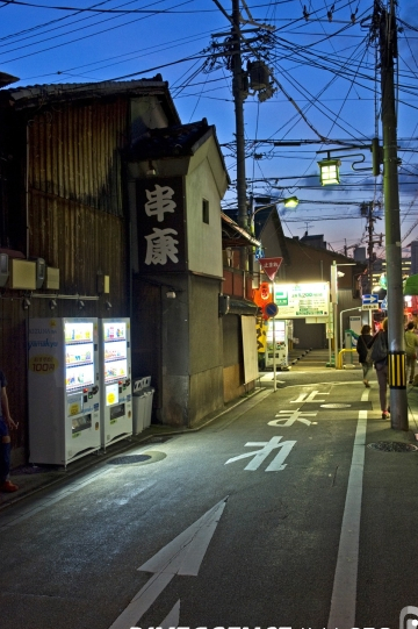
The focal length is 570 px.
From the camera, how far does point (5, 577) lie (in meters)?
5.44

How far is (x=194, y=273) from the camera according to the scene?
13979 millimetres

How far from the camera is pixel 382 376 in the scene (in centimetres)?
1370

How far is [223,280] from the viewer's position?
17.6 meters

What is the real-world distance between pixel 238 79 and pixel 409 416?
39.7 ft

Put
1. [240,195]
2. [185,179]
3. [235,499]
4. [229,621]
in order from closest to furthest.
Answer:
[229,621]
[235,499]
[185,179]
[240,195]

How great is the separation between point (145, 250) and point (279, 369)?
1655cm

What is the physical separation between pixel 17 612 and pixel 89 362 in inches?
233

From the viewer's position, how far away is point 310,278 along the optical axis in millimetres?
47643

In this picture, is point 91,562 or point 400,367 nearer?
point 91,562

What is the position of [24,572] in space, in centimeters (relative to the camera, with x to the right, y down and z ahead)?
(-180, 252, 552)

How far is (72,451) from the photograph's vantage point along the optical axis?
31.5 ft

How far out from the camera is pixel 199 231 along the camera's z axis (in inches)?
575

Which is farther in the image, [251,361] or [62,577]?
[251,361]

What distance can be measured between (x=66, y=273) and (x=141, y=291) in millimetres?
3022

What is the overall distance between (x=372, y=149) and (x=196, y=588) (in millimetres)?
10529

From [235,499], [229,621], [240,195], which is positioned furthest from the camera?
[240,195]

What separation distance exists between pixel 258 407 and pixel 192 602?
12.4m

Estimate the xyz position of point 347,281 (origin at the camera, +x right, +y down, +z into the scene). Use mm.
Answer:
(12000, -2818, 49389)

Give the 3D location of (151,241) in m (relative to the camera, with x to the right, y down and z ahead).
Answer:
(-1.39, -1.76, 13.66)

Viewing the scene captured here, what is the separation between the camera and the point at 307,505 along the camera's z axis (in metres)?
7.34

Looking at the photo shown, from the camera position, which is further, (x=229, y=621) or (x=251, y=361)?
(x=251, y=361)

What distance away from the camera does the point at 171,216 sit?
44.4ft
